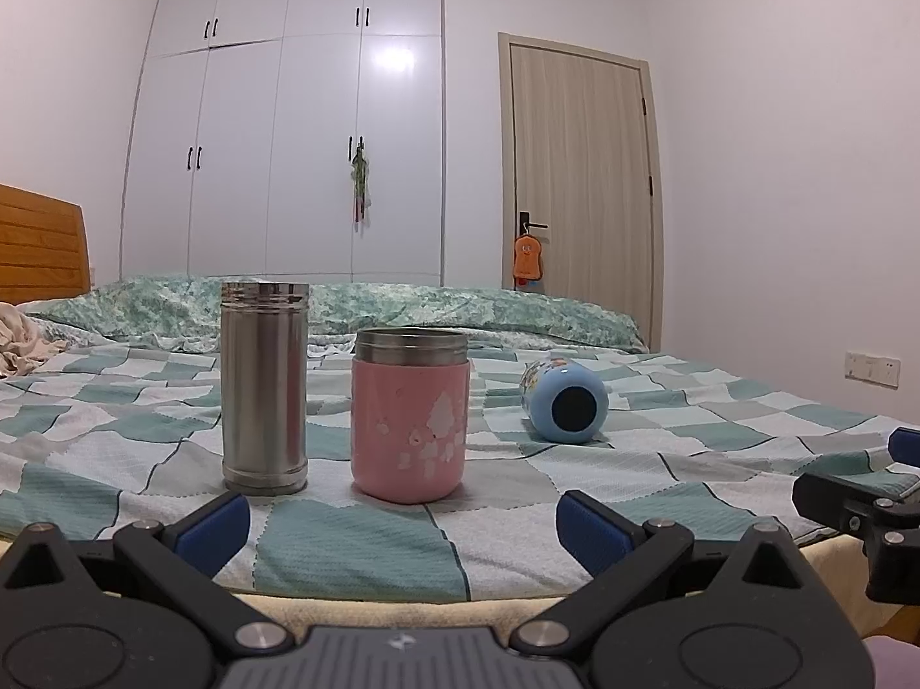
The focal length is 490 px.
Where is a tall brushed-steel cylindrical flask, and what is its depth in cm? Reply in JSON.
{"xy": [264, 391], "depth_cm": 31.2}
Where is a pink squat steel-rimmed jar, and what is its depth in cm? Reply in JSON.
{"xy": [410, 417], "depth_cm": 30.6}
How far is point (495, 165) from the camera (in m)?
2.27
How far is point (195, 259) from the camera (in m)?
2.29
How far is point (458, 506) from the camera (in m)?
0.31
